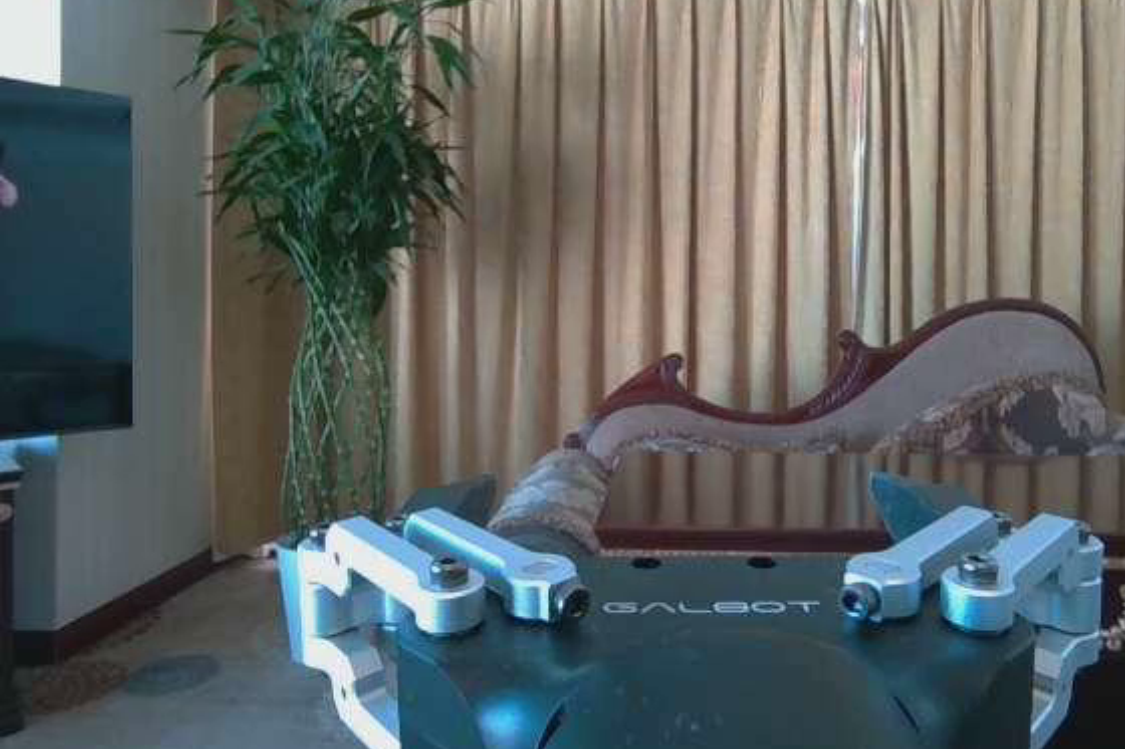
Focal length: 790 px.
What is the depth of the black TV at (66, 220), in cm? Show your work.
True span ~ 93.0 cm
Opposite edges: (66, 89), (66, 430)
Span in pixels = 430 - 89 = 341 px
Distance = focal length * true span / span in pixels = 790 * 93.0 / 341 = 215.5 cm
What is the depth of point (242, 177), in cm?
228.4
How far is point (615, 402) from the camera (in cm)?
252.9
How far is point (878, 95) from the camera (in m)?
3.062
